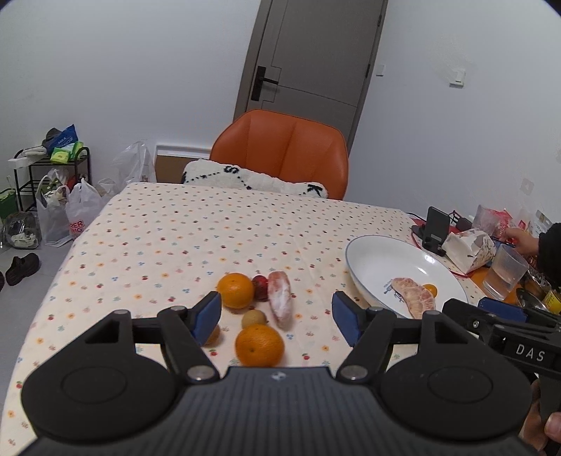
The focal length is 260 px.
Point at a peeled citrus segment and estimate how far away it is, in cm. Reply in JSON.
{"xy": [281, 302], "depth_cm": 25.8}
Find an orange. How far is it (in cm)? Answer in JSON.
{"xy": [259, 346], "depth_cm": 20.1}
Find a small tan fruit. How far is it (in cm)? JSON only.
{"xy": [253, 317], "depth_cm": 24.1}
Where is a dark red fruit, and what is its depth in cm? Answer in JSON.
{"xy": [260, 287], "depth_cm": 28.5}
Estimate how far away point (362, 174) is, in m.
1.727
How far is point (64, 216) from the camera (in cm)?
116.3
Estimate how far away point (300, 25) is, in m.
1.316
